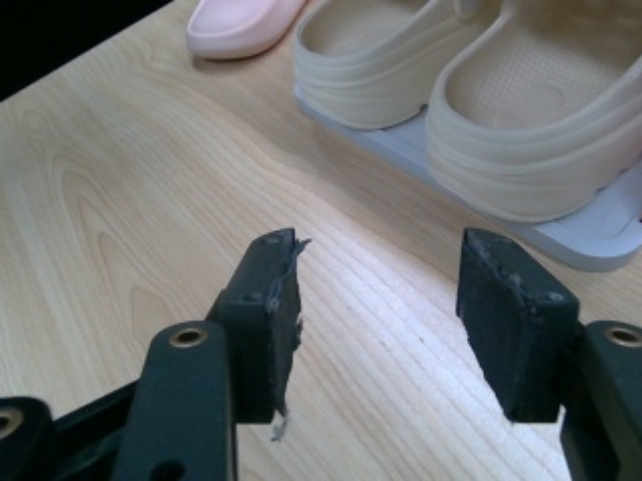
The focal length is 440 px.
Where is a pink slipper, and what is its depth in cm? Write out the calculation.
Pixel: (237, 27)
Opposite edges: (187, 30), (285, 30)
Apparent size = 285 - 187 = 98 px
Physical size ~ 8.2 cm
Depth = focal length * physical size / apparent size = 440 * 8.2 / 98 = 36.8 cm
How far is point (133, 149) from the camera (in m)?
0.334
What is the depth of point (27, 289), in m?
0.274
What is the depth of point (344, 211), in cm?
25.4
